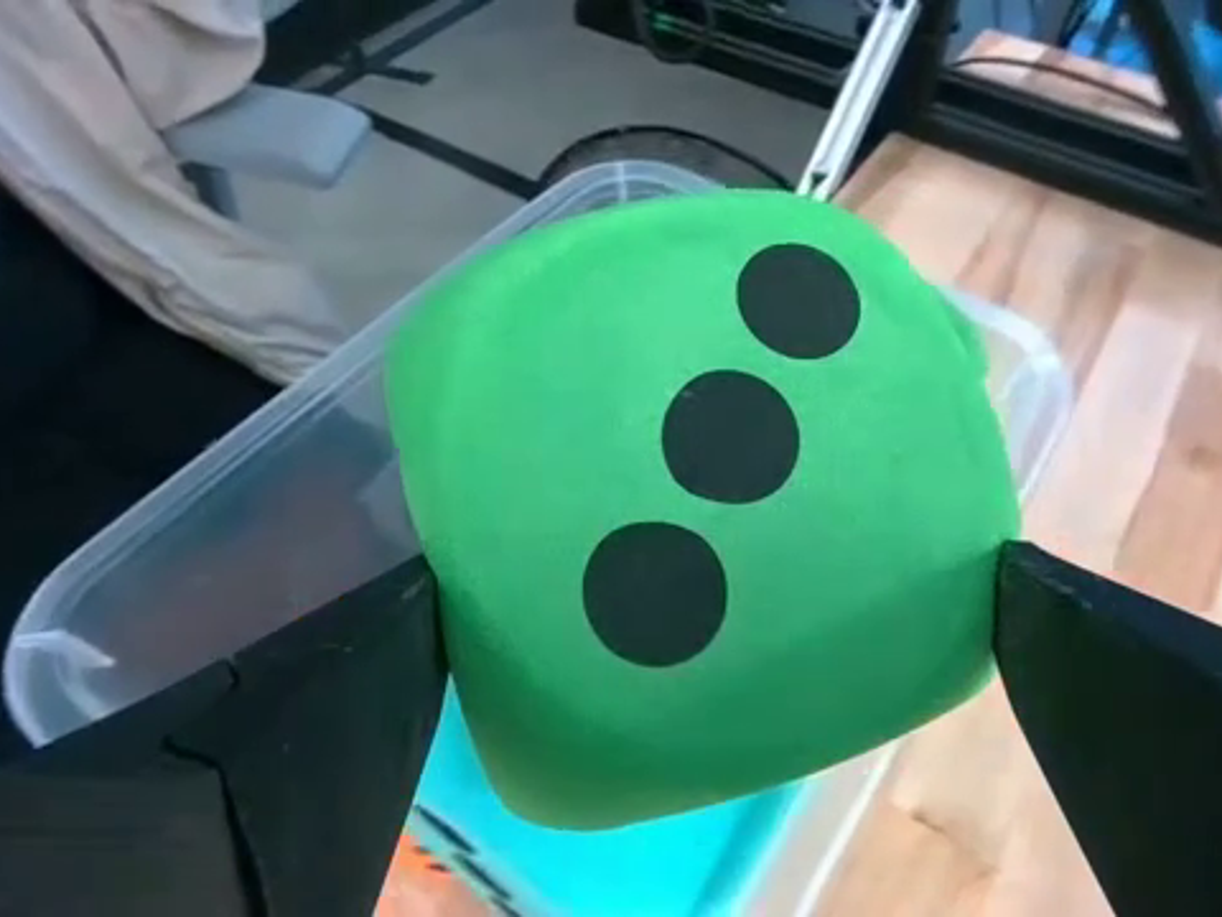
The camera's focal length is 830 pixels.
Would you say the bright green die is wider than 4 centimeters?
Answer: yes
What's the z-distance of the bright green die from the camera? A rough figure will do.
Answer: ~10 centimeters
